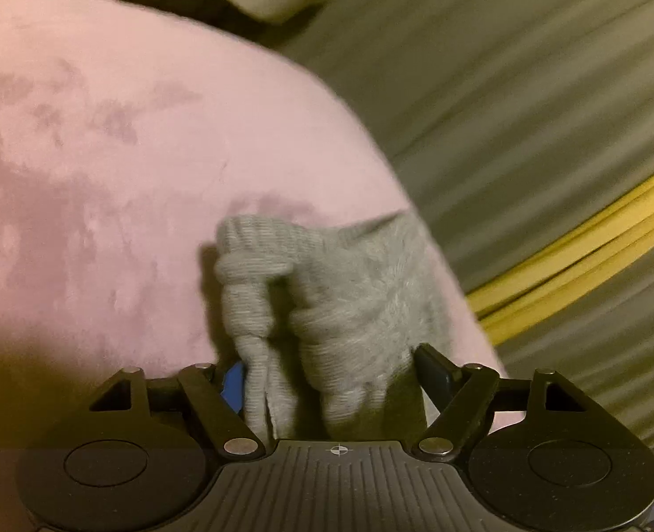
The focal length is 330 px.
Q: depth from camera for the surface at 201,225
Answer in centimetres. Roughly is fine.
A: I'd estimate 16 centimetres.
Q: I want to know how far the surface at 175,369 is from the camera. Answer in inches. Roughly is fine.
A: 5 inches from the camera.
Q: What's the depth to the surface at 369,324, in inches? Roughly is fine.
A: About 5 inches.
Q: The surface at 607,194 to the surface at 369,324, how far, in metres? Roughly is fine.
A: roughly 1.20 metres
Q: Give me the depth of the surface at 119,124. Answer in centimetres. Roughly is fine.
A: The depth is 15 centimetres.
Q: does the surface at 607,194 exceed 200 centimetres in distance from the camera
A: No
